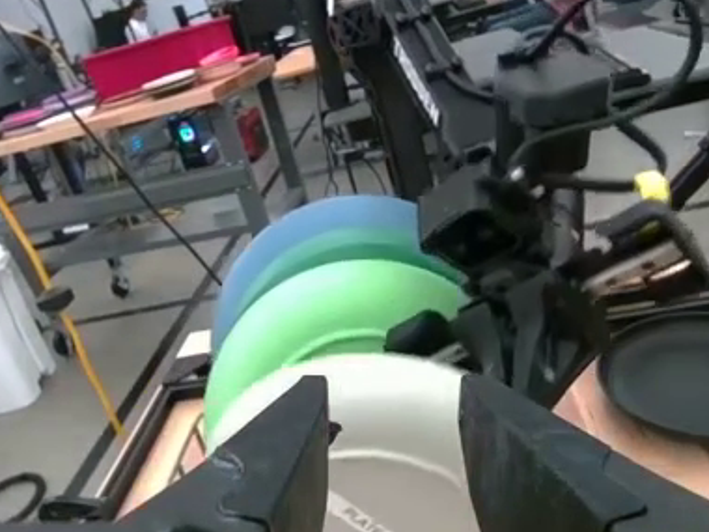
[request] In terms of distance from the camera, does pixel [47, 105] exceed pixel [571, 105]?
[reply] Yes.
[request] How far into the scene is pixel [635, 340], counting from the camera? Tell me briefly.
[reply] Pixel [635, 340] has a depth from the camera of 65 centimetres.
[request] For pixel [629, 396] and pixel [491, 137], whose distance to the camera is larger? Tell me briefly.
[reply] Of pixel [629, 396] and pixel [491, 137], the one with the larger depth is pixel [629, 396].
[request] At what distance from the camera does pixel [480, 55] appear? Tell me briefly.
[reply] From the lens, pixel [480, 55] is about 49 centimetres away.
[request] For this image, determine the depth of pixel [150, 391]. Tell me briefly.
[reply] In camera coordinates, pixel [150, 391] has a depth of 239 centimetres.
